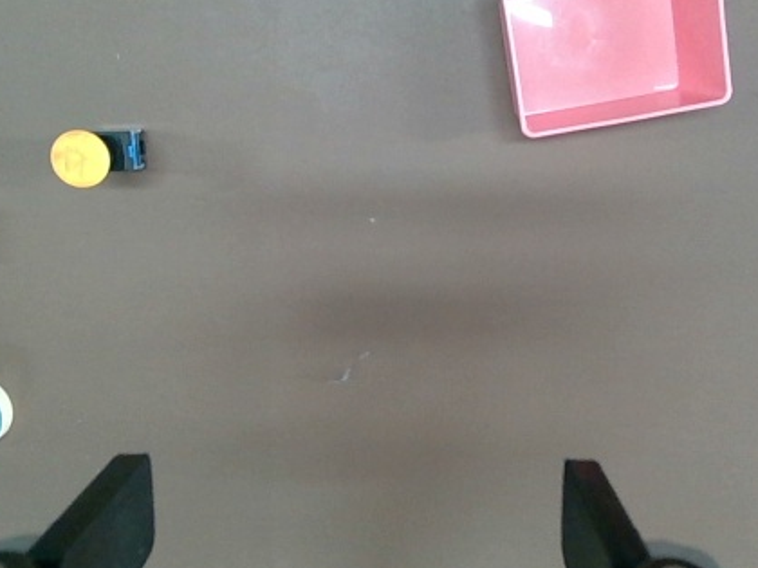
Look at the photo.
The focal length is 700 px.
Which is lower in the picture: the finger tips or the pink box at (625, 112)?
The finger tips are lower in the picture.
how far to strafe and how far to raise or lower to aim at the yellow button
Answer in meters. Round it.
Aligning the claw with the yellow button in the end effector's frame takes 0.21 m left and 0.07 m up.
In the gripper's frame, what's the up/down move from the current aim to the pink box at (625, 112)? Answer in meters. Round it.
In the wrist view, the vertical jog that puts the tool tip in line with the pink box is 0.10 m up.
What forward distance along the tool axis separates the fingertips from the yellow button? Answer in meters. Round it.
The axial distance from the jaws to the yellow button is 0.31 m.
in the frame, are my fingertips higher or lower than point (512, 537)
The fingertips are higher in the frame.
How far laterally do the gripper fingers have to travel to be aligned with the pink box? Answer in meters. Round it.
Relative to the jaws, the side-to-side position of the pink box is 0.17 m right.
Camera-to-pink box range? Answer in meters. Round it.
In this image, the depth of the pink box is roughly 0.50 m.
